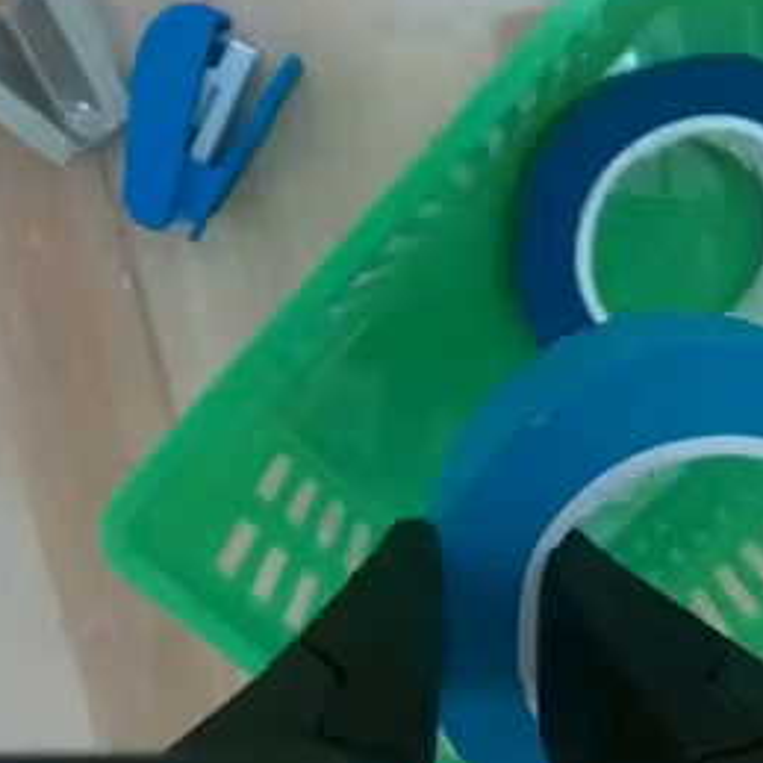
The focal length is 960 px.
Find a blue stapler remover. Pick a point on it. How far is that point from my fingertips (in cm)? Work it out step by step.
Where the fingertips would meet: at (488, 561), depth ≈ 10.9 cm
Blue stapler remover: at (195, 66), depth ≈ 16.2 cm
Forward = object depth − fingertip depth = 16.2 − 10.9 = 5.3 cm
Right of the fingertips ≈ -4.4 cm
Down from the fingertips ≈ -7.5 cm
Straight-line distance = √(forward² + right² + down²) = √(5.3² + (-4.4)² + (-7.5)²) = 10.2 cm
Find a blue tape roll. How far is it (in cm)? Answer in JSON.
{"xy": [652, 393], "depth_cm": 9.8}
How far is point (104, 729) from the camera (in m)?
0.214
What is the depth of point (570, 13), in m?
0.121
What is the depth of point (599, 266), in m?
0.182
